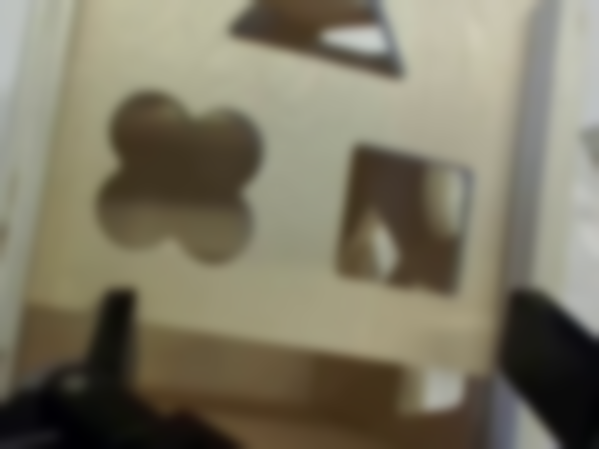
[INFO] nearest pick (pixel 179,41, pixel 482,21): pixel 179,41
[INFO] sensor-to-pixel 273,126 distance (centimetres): 16.7
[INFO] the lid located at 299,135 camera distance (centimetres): 16.9
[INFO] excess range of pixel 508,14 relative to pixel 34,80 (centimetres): 5.0
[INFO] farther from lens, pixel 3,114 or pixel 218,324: pixel 3,114
